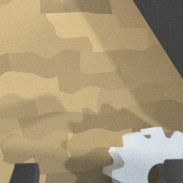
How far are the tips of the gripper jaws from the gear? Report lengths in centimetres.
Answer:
2.6 cm
